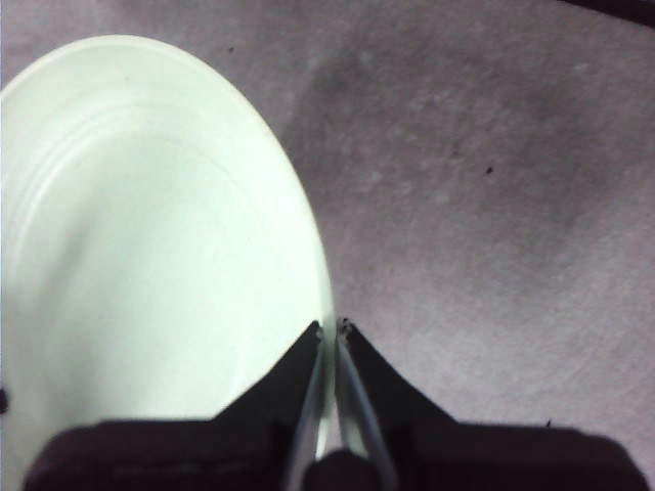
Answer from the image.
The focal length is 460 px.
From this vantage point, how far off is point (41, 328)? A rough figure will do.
about 20cm

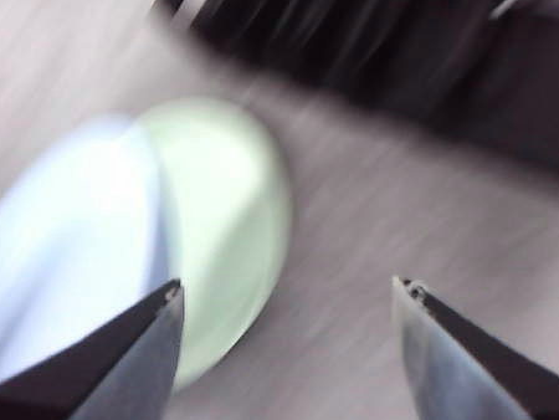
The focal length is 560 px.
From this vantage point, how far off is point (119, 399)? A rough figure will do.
about 9cm

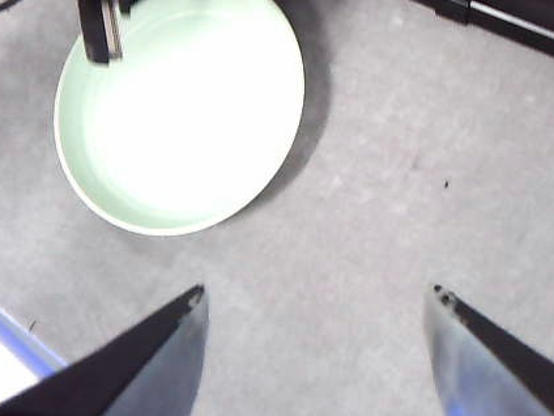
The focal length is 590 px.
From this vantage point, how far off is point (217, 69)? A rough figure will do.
about 45cm

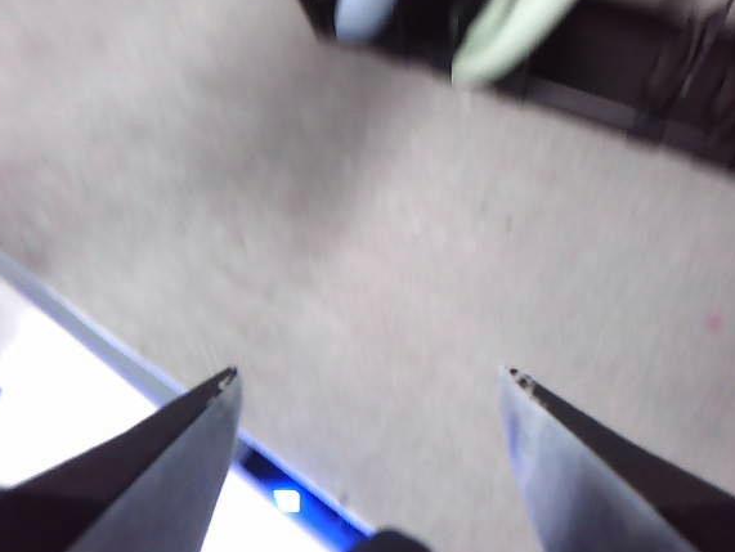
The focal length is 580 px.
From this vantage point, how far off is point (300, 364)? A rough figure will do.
about 47cm

